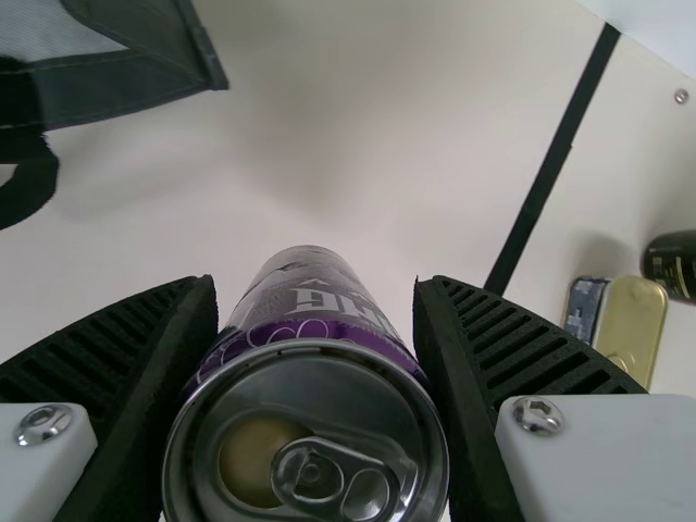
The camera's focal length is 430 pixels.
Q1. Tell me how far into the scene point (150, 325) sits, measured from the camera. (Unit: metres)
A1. 0.093 meters

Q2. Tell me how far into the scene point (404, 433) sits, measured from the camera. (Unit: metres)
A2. 0.083 meters

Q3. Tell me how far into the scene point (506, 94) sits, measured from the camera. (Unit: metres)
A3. 0.364 meters

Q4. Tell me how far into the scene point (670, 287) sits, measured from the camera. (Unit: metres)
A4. 0.361 meters

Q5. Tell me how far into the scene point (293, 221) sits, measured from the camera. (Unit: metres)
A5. 0.337 meters

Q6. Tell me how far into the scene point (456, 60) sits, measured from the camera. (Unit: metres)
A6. 0.356 meters

